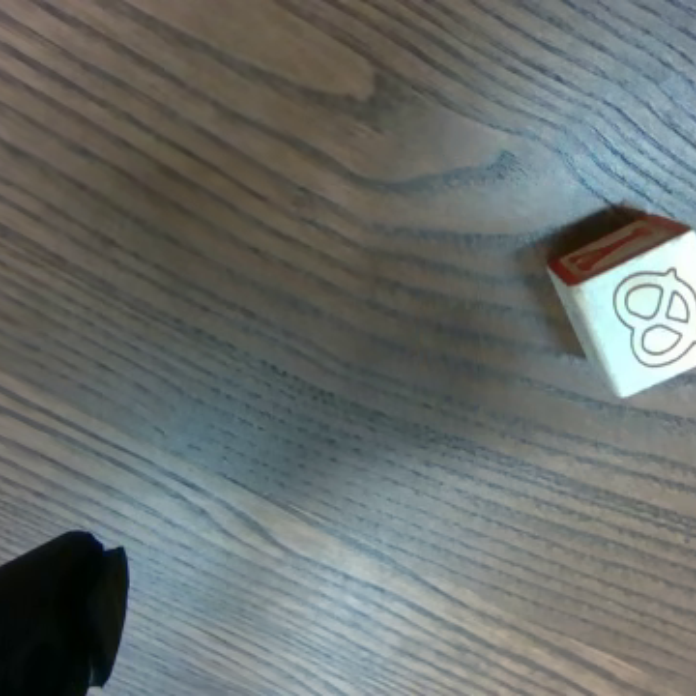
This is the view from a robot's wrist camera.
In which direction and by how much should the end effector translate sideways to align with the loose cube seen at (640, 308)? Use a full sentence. The lateral move that lines the hand up with the loose cube seen at (640, 308) is 5.1 centimetres right.
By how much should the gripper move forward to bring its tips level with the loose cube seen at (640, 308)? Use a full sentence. Counting only the direction the gripper points, the loose cube seen at (640, 308) is ahead of the jaw tips by 5.9 centimetres.
